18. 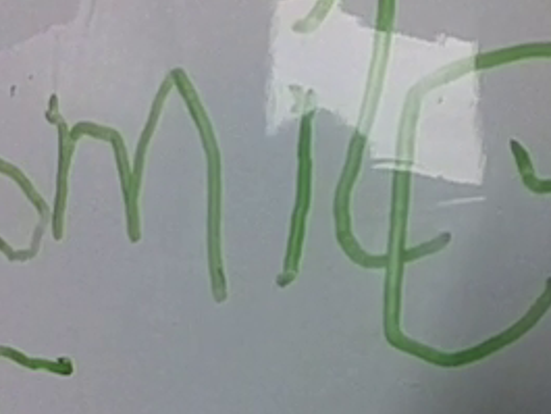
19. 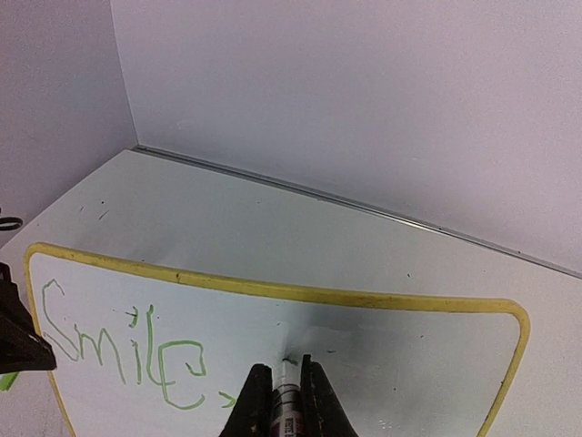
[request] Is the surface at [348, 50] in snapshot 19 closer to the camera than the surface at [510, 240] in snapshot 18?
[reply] Nope
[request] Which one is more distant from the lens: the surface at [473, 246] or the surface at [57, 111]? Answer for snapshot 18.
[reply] The surface at [57, 111]
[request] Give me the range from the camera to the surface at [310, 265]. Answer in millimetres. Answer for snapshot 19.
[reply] Approx. 407 millimetres
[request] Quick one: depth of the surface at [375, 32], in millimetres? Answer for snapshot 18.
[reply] Approx. 104 millimetres
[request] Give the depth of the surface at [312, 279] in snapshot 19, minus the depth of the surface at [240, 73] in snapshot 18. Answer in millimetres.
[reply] 276 millimetres
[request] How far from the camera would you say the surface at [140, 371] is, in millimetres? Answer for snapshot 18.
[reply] Approx. 130 millimetres
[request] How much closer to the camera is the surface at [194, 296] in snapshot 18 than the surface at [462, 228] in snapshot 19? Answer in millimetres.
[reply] 340 millimetres
